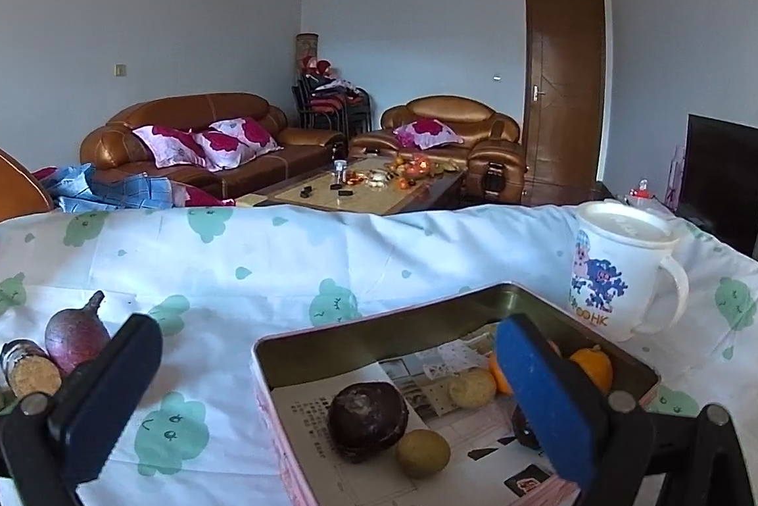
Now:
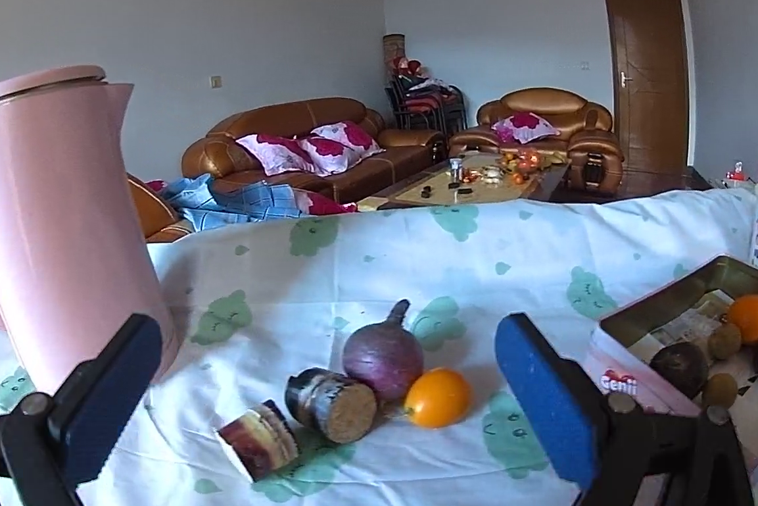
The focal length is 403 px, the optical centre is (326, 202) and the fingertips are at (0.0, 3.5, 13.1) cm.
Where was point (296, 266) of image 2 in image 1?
[64, 255]
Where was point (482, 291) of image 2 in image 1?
[217, 294]
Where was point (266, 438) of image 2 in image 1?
out of view
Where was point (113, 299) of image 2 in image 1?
out of view
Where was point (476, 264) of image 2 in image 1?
[216, 267]
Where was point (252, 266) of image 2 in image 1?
[34, 252]
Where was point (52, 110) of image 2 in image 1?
out of view
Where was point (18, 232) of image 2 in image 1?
out of view
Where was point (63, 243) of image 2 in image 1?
out of view
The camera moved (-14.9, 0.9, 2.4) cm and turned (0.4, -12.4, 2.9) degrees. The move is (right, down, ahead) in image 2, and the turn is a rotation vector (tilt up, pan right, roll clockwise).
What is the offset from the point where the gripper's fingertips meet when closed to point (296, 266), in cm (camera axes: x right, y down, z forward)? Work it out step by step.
In image 1: (64, 255)
Lens distortion: too large to triangulate
Estimated depth ≈ 35.3 cm
Right of the camera = (x − centre x) × depth ÷ focal length = (296 − 326) × 35.3 ÷ 403 = -2.6 cm
Down from the camera = (y − centre y) × depth ÷ focal length = (266 − 202) × 35.3 ÷ 403 = 5.6 cm
Offset = (right, down, depth) − fingertips = (-2.6, 5.6, 35.3) − (0.0, 3.5, 13.1) = (-2.6, 2.1, 22.2) cm
Would the fingertips close on that exact spot? no
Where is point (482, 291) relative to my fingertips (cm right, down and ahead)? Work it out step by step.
In image 1: (217, 294)
Lens distortion: too large to triangulate
Estimated depth ≈ 31.9 cm
Right of the camera ≈ 13.3 cm
Down from the camera ≈ 7.6 cm
Offset = (right, down, depth) − fingertips = (13.3, 7.6, 31.9) − (0.0, 3.5, 13.1) = (13.3, 4.1, 18.8) cm
Would the fingertips close on that exact spot? no
